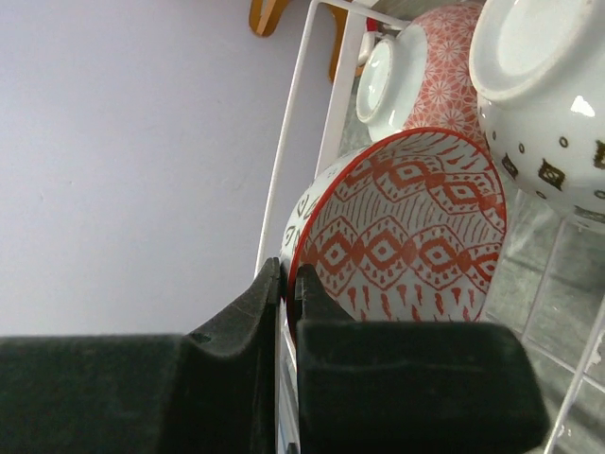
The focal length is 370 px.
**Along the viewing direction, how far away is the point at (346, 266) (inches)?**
roughly 6.9 in

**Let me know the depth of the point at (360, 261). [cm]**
roughly 18.0 cm

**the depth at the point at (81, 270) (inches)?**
roughly 24.9 in

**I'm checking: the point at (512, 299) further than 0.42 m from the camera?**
nope

